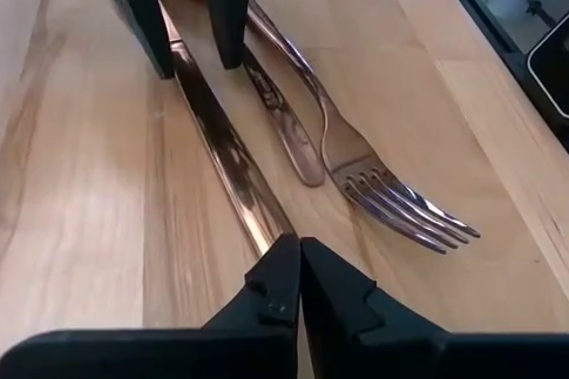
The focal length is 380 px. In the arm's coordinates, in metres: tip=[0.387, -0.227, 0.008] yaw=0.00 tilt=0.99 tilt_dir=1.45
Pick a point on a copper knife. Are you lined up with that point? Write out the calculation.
Copper knife: pixel (232, 168)
Where the gripper would land if lowered vertically: (294, 278)
Gap right in the picture ≈ -0.022 m
Gap up in the picture ≈ 0.038 m
Picture right, in the arm's axes = (cos(yaw), sin(yaw)) = (cos(0.00), sin(0.00)) = (1.000, 0.000)
Picture up, in the arm's axes = (-sin(yaw), cos(yaw)) = (0.000, 1.000)
Move = gap right × picture right + gap up × picture up = -0.022 × (1.000, 0.000) + 0.038 × (0.000, 1.000) = (-0.022, 0.038) m
Target = tip + move = (0.387, -0.227) + (-0.022, 0.038) = (0.365, -0.189) m
Length of the move = √((-0.022)² + 0.038²) = 0.044 m
Lined up (within 0.02 m)? 0.044 ≥ 0.02, so no
